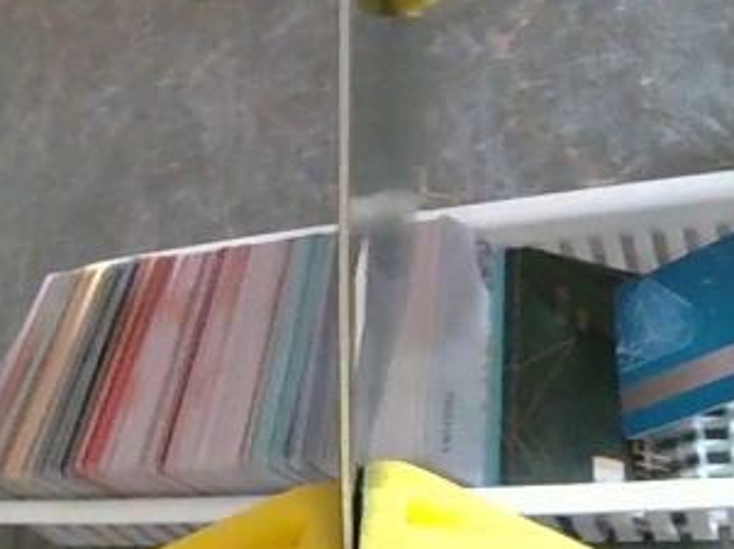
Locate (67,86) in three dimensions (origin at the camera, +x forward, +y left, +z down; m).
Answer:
(0.574, 0.183, -0.115)

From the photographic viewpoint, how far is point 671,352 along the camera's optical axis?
27.4 centimetres

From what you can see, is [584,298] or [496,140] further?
[496,140]

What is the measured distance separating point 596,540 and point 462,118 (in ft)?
0.673

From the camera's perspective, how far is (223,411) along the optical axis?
286mm

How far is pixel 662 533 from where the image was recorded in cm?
26.0

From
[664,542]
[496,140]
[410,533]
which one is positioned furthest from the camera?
[496,140]

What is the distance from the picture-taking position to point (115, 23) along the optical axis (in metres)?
0.607

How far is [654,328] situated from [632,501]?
0.215 ft

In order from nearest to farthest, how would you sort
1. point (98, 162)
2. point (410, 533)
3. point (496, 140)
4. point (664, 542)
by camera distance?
1. point (410, 533)
2. point (664, 542)
3. point (496, 140)
4. point (98, 162)

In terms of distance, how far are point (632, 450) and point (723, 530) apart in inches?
1.18

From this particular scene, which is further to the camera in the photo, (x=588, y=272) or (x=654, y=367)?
(x=588, y=272)

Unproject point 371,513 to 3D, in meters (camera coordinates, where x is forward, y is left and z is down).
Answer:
(0.083, 0.000, 0.020)

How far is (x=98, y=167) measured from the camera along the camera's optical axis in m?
0.500

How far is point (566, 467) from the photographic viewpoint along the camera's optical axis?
0.263 m

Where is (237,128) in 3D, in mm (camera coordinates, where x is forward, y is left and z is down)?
(475, 65, -74)

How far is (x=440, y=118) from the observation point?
41.9cm

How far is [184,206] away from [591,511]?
0.269 metres

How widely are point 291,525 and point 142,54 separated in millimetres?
521

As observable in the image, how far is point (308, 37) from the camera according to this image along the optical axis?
505mm

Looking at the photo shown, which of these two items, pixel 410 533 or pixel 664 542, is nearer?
pixel 410 533

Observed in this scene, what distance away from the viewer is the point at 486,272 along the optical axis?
30.2cm

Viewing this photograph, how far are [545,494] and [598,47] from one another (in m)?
0.233
